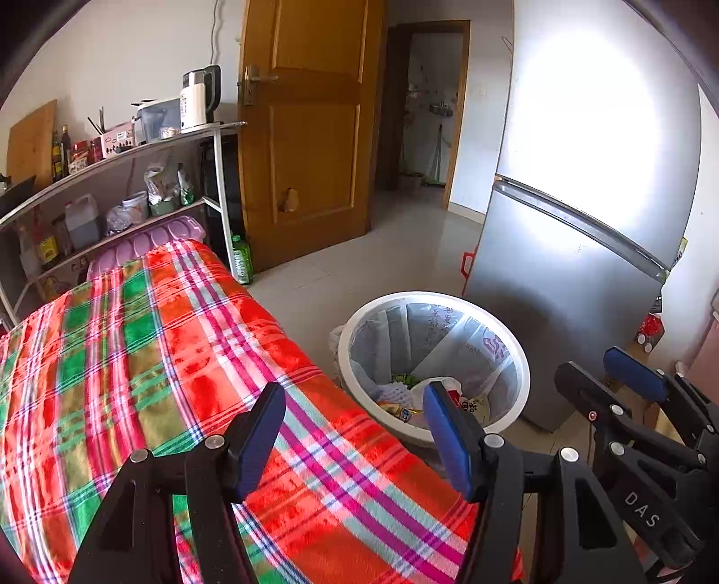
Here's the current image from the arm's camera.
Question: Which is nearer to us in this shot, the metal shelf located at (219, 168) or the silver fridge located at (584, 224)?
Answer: The silver fridge

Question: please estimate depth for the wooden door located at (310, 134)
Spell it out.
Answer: One hundred eight centimetres

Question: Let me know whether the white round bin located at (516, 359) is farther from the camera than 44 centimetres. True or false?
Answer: False

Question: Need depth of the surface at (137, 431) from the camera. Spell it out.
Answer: Sixteen centimetres

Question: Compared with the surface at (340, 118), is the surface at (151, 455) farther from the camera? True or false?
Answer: False

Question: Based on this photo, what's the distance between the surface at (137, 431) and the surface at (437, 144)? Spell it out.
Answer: Four hundred three centimetres

